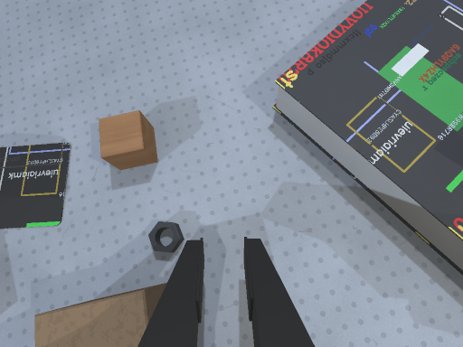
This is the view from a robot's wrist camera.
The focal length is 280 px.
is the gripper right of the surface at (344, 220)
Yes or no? No.
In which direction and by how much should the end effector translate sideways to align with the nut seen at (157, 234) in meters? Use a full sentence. The side offset from the fingertips to the nut seen at (157, 234) works out to 0.037 metres to the left.
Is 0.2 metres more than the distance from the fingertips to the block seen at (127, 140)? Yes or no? Yes.
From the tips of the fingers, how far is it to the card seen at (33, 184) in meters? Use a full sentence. The distance from the fingertips to the card seen at (33, 184) is 0.135 metres.
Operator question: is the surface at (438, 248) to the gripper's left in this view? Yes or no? No.
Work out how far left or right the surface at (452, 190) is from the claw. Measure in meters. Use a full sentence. Relative to the jaws, the side-to-side position of the surface at (452, 190) is 0.105 metres to the right.
